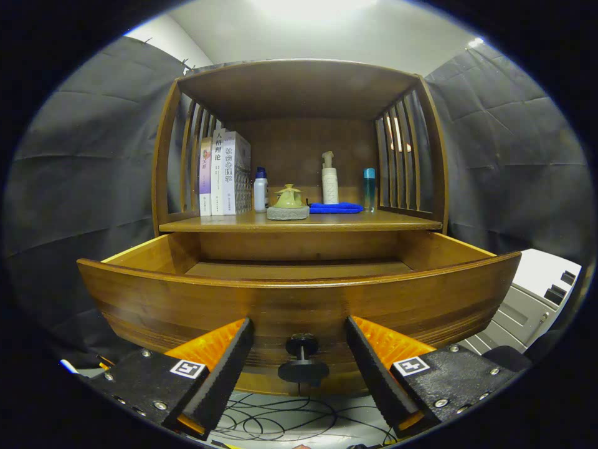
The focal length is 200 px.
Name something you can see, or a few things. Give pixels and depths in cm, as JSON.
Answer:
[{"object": "pump bottle", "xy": [329, 179], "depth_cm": 56.3}, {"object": "blue cloth", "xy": [336, 207], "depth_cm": 49.9}, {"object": "teal bottle", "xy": [369, 188], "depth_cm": 56.1}, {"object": "wooden drawer", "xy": [296, 305], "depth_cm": 13.6}, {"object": "wooden countertop", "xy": [301, 222], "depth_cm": 33.1}]

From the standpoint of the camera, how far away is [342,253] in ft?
1.47

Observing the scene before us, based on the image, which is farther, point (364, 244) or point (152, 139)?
point (152, 139)

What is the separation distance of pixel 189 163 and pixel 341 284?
46.8 centimetres

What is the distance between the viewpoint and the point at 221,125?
589mm

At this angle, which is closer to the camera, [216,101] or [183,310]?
[183,310]

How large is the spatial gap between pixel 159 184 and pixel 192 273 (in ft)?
0.71

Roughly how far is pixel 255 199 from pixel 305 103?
35.6 centimetres

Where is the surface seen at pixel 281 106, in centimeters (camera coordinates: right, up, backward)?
(-5.0, 40.8, -51.8)

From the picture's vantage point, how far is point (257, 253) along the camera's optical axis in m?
0.45

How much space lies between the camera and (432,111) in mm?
266

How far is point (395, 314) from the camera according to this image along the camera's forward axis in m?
0.14

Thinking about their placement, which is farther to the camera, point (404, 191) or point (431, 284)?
point (404, 191)

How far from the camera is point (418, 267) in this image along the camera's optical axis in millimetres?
348

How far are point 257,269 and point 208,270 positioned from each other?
0.11m

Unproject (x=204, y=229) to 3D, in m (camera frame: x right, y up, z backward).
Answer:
(-0.162, -0.008, -0.325)

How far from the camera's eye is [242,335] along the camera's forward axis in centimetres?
11.1

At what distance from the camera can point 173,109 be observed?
11.80 inches
